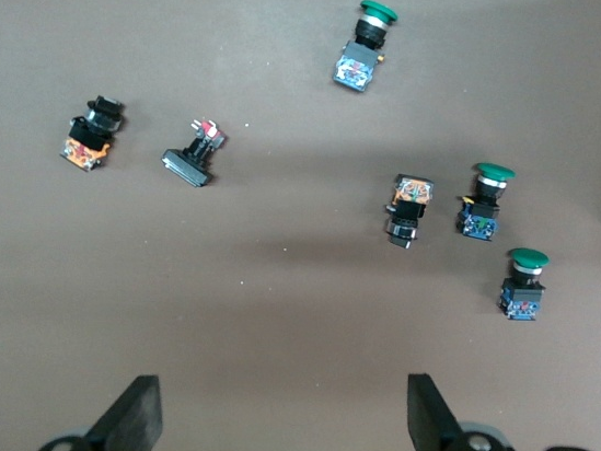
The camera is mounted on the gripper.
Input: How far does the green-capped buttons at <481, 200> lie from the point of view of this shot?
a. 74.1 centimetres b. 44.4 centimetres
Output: b. 44.4 centimetres
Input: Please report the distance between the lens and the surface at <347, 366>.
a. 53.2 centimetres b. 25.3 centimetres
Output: a. 53.2 centimetres
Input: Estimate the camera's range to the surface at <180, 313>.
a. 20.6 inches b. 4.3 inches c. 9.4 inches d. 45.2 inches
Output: a. 20.6 inches
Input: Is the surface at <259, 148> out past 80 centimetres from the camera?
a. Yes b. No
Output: b. No
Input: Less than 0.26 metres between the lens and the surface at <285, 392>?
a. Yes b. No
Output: b. No
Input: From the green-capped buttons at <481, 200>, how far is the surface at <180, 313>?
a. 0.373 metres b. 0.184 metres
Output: a. 0.373 metres
